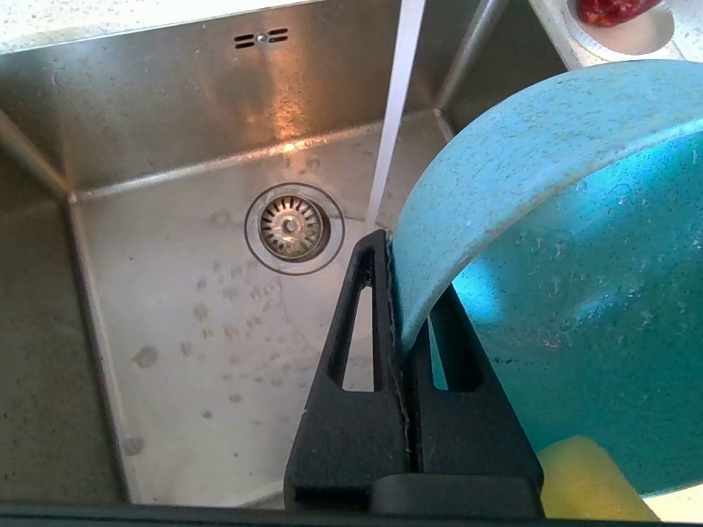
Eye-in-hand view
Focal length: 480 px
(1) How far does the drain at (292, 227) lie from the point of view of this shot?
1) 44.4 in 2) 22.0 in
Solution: 2
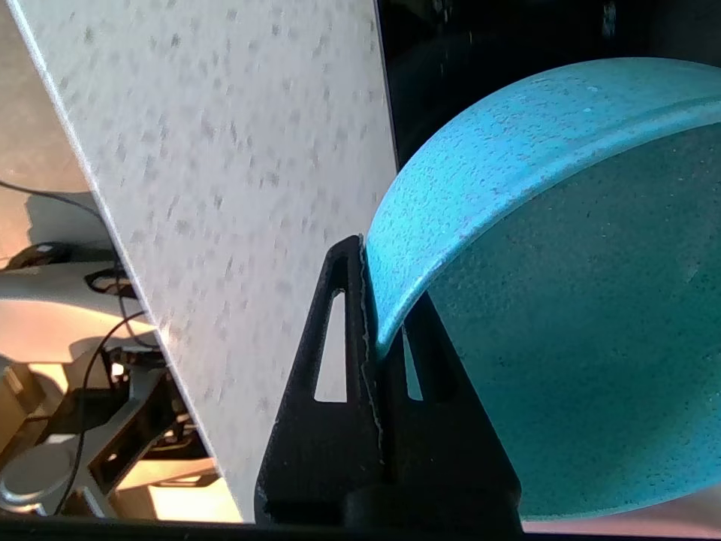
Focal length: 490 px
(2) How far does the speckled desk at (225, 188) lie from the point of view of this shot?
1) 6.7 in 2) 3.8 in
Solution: 1
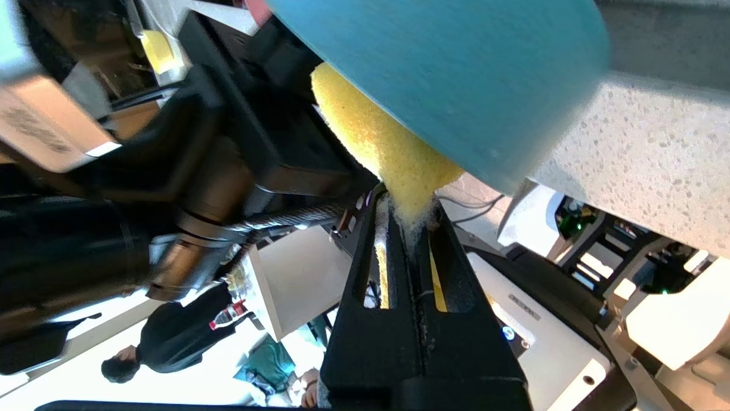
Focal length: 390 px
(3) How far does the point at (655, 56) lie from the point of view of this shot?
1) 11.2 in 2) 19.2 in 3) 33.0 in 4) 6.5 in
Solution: 1
